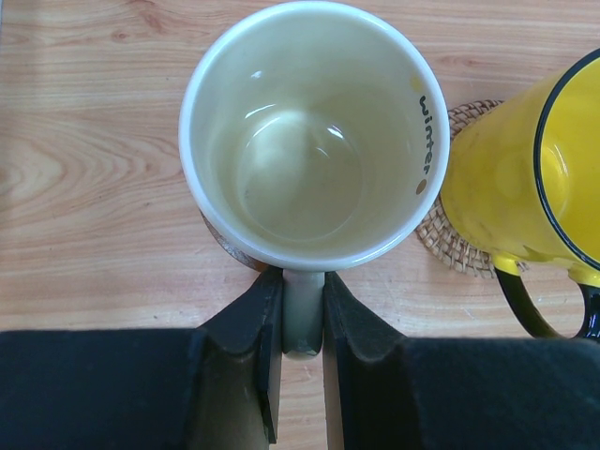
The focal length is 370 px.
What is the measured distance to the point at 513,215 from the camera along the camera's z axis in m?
0.145

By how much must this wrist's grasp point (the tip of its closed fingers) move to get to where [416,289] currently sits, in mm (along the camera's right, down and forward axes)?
(67, 18, 68)

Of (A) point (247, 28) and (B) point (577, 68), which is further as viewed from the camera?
(B) point (577, 68)

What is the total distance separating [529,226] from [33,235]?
24.0 centimetres

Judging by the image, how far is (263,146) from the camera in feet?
0.494

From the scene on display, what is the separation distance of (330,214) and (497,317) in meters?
0.143

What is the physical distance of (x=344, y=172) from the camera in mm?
153

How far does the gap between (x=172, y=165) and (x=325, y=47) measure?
0.120 m

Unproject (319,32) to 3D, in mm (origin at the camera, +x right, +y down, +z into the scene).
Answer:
(4, -60, 112)

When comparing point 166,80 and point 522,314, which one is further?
point 166,80

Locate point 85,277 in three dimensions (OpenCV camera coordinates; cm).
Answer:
(-12.0, 2.7, 19.8)

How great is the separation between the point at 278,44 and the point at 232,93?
0.071 ft

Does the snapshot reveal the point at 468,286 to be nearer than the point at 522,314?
No

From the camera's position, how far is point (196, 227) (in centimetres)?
20.4

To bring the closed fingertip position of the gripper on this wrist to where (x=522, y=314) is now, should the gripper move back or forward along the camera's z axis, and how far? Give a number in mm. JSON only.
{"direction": "forward", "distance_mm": 24}

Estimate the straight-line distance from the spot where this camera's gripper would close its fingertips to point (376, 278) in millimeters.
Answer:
79

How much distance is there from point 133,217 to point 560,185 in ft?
0.798

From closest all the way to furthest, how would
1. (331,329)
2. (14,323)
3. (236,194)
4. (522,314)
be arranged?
(331,329)
(236,194)
(522,314)
(14,323)

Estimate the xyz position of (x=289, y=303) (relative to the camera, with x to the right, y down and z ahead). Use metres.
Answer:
(-0.005, 0.024, 0.120)

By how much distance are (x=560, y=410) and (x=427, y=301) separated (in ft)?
0.647

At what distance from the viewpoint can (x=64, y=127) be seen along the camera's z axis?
197 millimetres

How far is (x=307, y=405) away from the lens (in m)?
0.211

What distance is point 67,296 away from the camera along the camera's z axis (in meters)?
0.197

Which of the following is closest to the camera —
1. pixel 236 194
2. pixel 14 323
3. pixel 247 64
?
pixel 247 64

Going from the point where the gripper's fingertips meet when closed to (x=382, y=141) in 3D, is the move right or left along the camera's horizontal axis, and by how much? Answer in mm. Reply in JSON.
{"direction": "right", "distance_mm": 29}

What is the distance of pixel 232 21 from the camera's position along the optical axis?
206 mm

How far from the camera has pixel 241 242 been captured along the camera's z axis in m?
0.102
